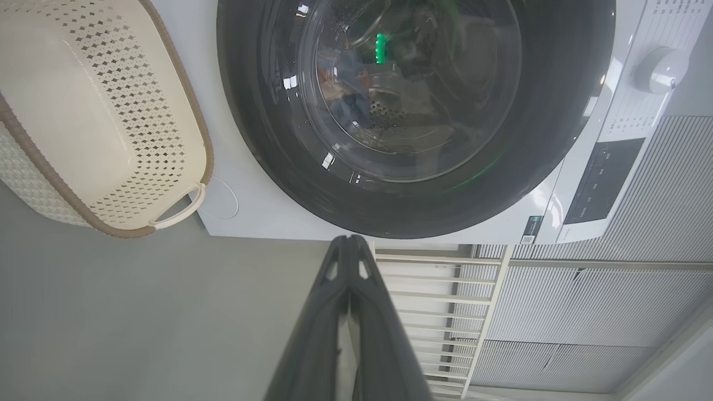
For the spot at pixel [196, 284] versus the spot at pixel [476, 101], closer to the camera is the spot at pixel [476, 101].
The spot at pixel [339, 196] is at a depth of 43 cm.
The z-distance from the camera to the spot at pixel [443, 181] is 41 cm.
